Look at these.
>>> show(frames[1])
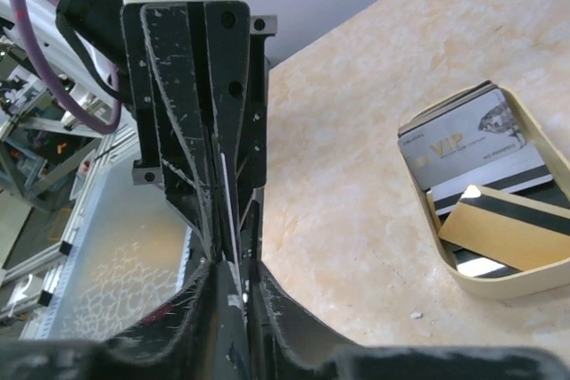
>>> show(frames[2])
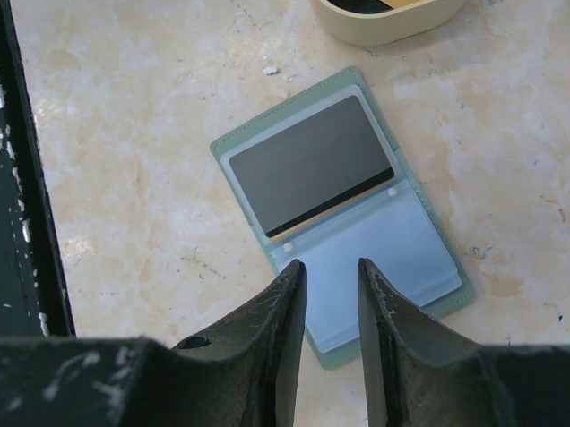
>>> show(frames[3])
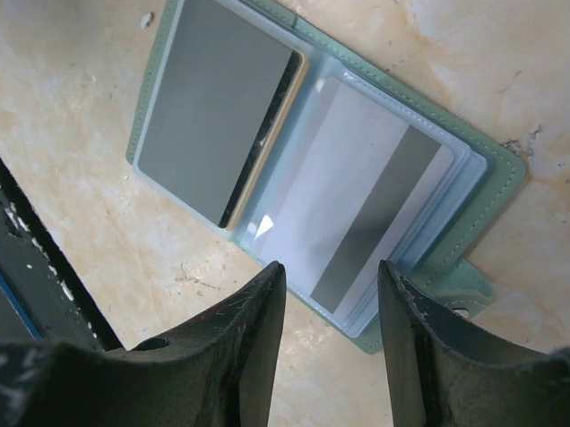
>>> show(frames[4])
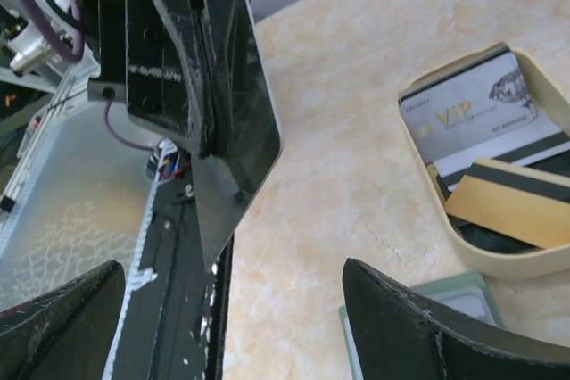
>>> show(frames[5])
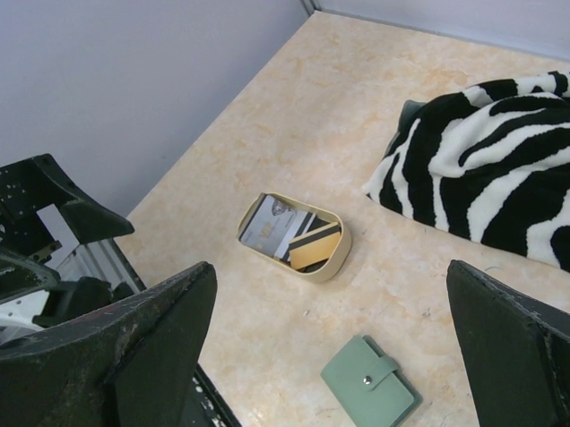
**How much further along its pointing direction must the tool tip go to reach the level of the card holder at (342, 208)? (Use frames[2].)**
About 7cm

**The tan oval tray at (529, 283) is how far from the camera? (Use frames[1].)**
About 25cm

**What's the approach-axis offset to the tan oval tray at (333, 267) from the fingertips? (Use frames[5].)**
About 22cm

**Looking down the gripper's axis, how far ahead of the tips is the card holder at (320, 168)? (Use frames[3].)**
About 3cm

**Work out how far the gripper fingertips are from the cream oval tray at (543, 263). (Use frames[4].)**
About 20cm

